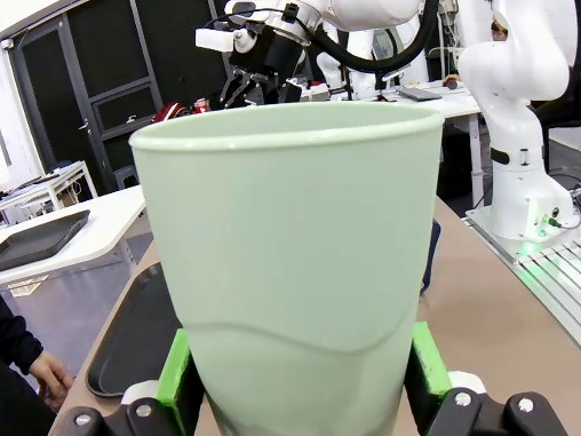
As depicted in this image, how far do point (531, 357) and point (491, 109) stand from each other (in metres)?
0.540

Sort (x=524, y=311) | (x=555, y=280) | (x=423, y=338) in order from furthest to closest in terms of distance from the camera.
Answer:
(x=555, y=280) → (x=524, y=311) → (x=423, y=338)

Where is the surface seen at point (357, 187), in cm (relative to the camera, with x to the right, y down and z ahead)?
(1.2, -0.6, 7.3)

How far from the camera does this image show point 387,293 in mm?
87

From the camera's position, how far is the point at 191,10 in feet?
13.659

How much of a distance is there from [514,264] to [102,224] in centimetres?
106.3

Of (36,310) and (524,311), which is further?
(36,310)

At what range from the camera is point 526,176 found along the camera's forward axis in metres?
0.721

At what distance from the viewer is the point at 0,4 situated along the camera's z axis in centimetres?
345.4

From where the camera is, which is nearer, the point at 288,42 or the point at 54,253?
the point at 288,42

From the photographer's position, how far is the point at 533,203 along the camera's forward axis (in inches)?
28.83

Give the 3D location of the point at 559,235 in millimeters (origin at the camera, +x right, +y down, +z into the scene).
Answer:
(550, 32, 722)

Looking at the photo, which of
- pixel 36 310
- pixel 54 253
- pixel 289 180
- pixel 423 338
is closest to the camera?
pixel 289 180

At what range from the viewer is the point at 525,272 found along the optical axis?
2.215 feet

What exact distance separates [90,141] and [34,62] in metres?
1.294

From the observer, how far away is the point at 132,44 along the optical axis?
167.38 inches

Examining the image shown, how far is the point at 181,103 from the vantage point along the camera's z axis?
178.37 inches

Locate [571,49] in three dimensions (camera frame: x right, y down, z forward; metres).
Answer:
(2.483, -1.523, 2.872)

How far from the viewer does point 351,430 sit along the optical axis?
4.01 inches

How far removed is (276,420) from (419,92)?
249.3 centimetres

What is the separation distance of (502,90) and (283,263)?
30.55 inches

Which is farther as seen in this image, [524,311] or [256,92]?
[256,92]

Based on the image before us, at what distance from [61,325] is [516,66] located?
276.2 centimetres
